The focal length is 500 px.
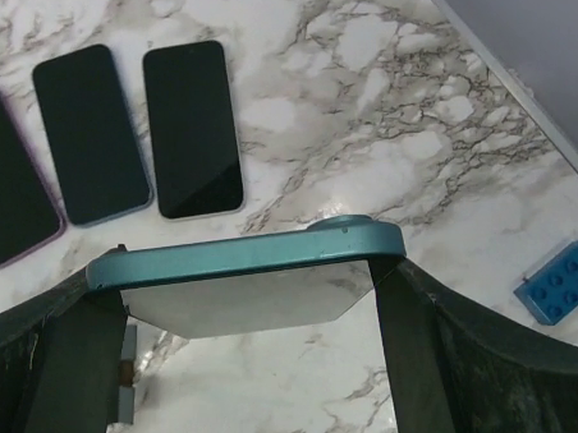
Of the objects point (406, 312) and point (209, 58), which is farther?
point (209, 58)

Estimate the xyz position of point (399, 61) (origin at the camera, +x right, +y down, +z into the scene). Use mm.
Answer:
(93, -131, 420)

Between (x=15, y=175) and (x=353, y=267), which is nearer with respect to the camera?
(x=353, y=267)

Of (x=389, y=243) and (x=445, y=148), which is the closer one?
(x=389, y=243)

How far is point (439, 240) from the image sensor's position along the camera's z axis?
39.8 centimetres

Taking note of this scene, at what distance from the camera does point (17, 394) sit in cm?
8.1

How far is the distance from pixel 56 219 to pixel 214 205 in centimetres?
12.6

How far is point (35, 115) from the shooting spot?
16.23 inches

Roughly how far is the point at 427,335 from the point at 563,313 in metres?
0.325

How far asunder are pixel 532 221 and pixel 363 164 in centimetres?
14.0

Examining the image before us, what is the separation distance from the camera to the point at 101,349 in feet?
0.393

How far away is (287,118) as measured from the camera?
41.3 cm

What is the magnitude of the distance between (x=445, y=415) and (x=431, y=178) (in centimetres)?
33.4

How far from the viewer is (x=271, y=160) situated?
0.407m

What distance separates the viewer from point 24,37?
0.423 meters

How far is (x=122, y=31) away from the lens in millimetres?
424

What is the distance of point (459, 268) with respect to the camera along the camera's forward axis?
15.55 inches

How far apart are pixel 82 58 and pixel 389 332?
1.249ft

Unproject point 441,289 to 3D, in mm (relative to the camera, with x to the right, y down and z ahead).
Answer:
(33, 16, 110)

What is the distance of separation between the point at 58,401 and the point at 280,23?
15.27 inches

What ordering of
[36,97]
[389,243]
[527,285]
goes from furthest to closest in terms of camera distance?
[36,97] → [527,285] → [389,243]

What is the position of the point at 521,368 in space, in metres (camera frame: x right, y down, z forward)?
(0.029, 0.019, 0.064)

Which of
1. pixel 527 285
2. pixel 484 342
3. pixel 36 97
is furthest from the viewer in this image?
pixel 36 97
